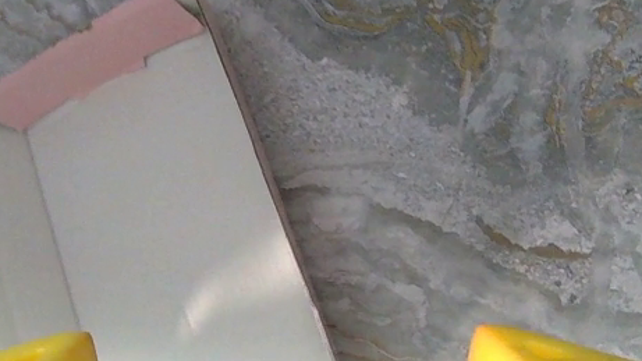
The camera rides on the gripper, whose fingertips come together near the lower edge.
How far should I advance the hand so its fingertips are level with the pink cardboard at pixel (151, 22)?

I'd say 17 cm.

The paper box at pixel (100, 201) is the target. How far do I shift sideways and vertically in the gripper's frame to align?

Move 9 cm left and 7 cm down.

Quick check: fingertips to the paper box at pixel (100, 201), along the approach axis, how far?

17 cm or so.

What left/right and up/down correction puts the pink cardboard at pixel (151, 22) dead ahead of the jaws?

About 6 cm left and 2 cm up.

